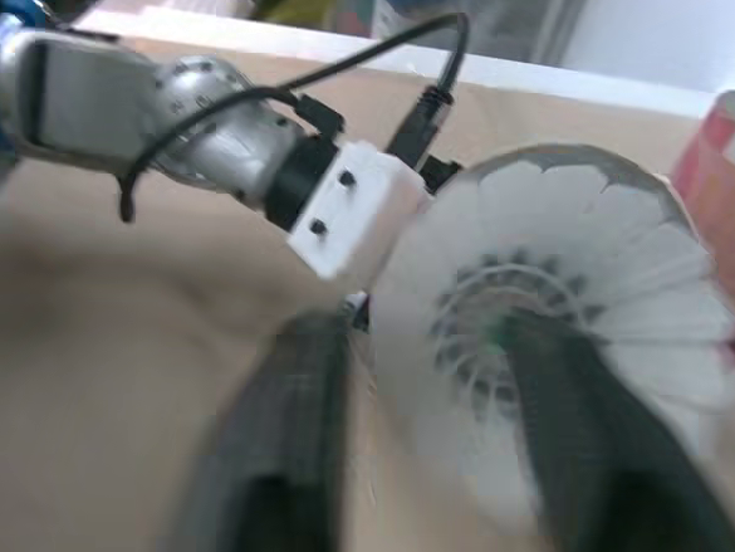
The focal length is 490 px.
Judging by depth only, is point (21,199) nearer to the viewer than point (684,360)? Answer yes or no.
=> no
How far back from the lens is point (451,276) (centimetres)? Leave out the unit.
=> 11.1
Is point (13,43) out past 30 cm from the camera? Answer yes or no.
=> no
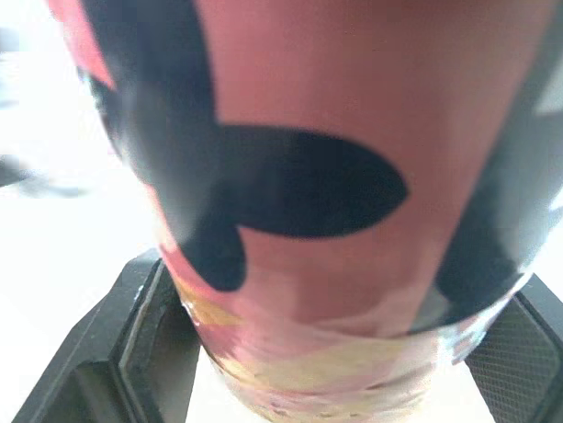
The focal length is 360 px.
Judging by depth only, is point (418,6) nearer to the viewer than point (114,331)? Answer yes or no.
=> yes
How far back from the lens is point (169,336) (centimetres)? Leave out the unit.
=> 6.5
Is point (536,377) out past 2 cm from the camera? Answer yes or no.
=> yes
